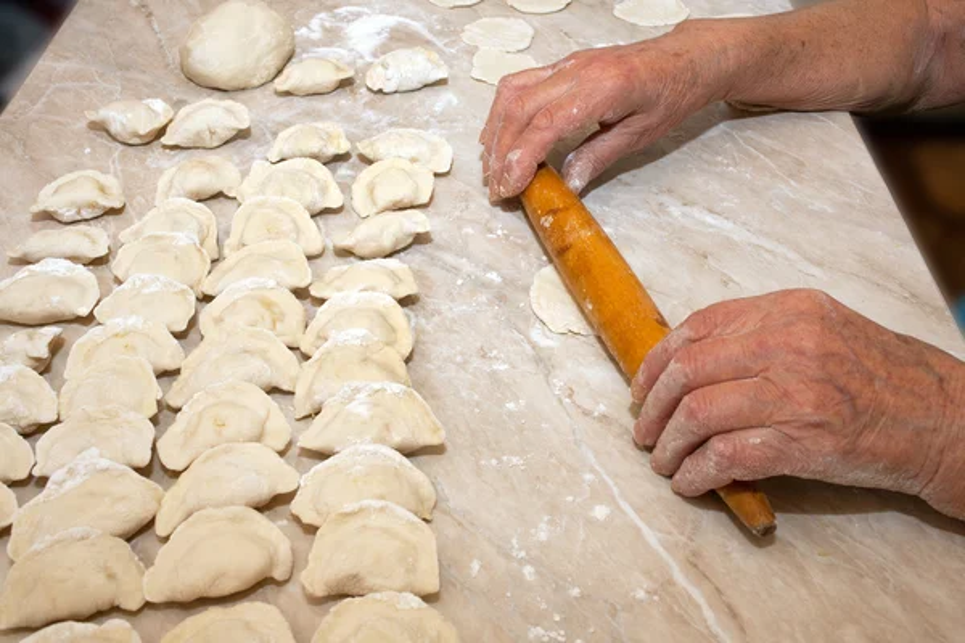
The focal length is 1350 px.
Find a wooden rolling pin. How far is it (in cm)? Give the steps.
Location: (615, 304)
Endpoints: (534, 179), (766, 532)
Apparent size = sqrt((766 - 534)**2 + (532 - 179)**2) = 422 px
Actual size ~ 23.4 cm
Distance from the camera = focal length * actual size / apparent size = 1350 * 23.4 / 422 = 74.9 cm
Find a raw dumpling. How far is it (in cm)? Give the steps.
Location: (86, 503)
Endpoints: (13, 524), (158, 486)
Apparent size = sqrt((158 - 13)**2 + (524 - 486)**2) = 150 px
Actual size ~ 7.4 cm
Distance from the camera = focal length * actual size / apparent size = 1350 * 7.4 / 150 = 66.6 cm
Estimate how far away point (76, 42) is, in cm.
97.2
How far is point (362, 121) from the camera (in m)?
0.91
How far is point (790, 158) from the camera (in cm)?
87.5
